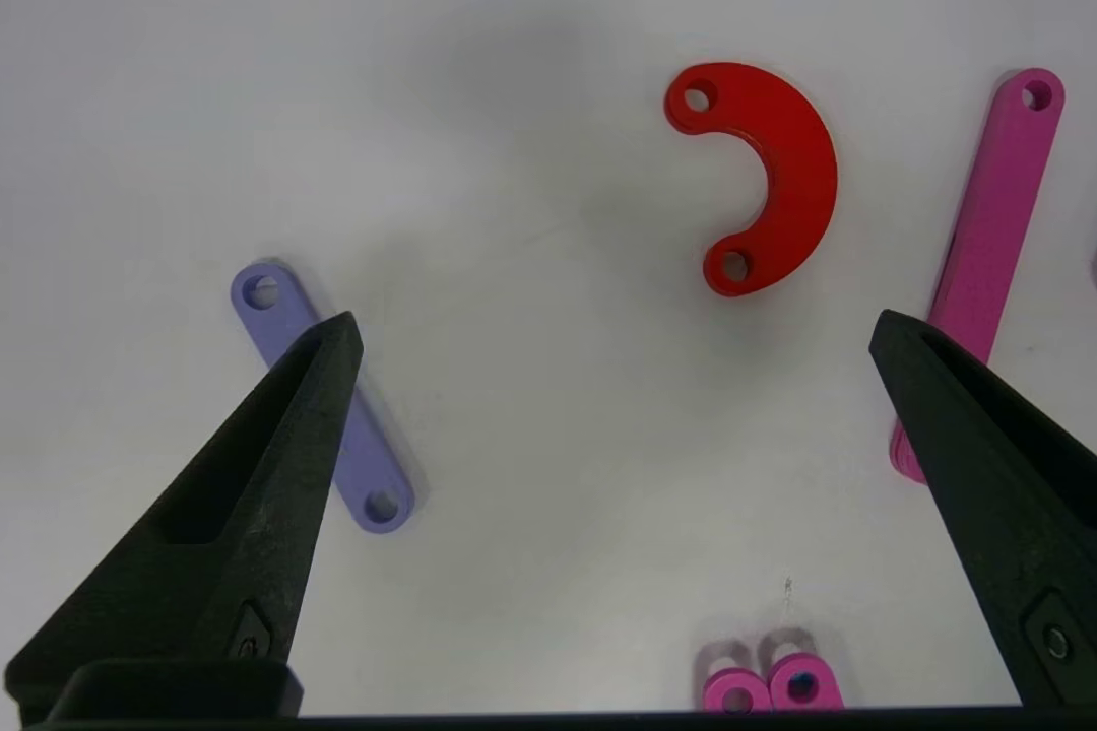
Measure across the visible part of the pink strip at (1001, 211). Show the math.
Real size ≈ 2.0 cm
Opposite edges: (963, 200), (1029, 220)
Apparent size = √((1029 - 963)² + (220 - 200)²) = 69 px
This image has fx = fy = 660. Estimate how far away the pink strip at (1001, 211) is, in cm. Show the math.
Depth = focal length · real size / apparent size = 660 · 2.0 / 69 = 19.1 cm
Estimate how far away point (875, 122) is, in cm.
20.0
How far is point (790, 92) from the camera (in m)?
0.194
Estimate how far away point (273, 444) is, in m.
0.088
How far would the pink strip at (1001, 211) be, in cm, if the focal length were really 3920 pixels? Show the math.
Depth = focal length · real size / apparent size = 3920 · 2.0 / 69 = 113.6 cm
